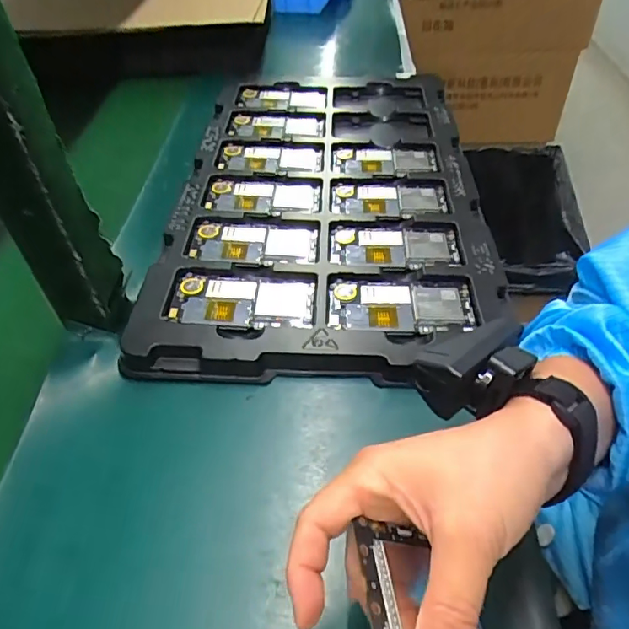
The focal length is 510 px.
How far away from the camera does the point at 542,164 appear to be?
108.5cm

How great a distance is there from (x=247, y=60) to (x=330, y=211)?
1.437 feet

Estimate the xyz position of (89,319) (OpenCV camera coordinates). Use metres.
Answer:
(-0.186, 0.004, 0.420)

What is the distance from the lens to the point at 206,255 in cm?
49.9

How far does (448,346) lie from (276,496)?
16.1 centimetres

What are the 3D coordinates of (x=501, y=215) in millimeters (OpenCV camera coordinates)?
(437, -232, 1184)

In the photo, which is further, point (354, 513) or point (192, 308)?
point (192, 308)

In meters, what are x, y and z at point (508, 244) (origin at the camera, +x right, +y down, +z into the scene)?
(0.472, -0.172, 1.235)

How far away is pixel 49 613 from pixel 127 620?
0.150 feet

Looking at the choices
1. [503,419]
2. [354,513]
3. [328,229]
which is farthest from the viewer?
[328,229]

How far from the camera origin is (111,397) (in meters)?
0.40

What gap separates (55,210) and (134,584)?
0.25 m

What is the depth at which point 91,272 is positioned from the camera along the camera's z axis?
39.0 centimetres

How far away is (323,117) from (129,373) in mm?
480

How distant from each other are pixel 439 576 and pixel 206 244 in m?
0.39

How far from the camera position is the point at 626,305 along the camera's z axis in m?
0.29

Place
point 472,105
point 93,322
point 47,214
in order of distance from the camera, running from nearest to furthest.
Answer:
point 47,214 → point 93,322 → point 472,105

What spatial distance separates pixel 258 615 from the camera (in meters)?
0.30

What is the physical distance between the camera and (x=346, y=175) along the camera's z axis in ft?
2.00

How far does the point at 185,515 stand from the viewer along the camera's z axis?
1.106 feet

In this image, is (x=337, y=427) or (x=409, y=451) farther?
(x=337, y=427)

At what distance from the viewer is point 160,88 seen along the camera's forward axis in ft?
2.42

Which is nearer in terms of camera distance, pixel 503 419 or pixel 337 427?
pixel 503 419
